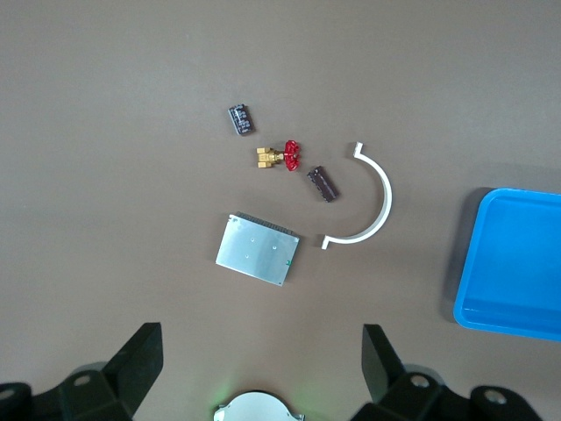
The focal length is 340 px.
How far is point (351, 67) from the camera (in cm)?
57.1
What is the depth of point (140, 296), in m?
0.691
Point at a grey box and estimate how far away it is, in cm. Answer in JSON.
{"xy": [258, 249], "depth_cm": 61.2}
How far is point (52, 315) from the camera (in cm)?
71.6
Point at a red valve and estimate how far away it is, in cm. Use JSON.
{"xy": [291, 148], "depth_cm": 56.8}
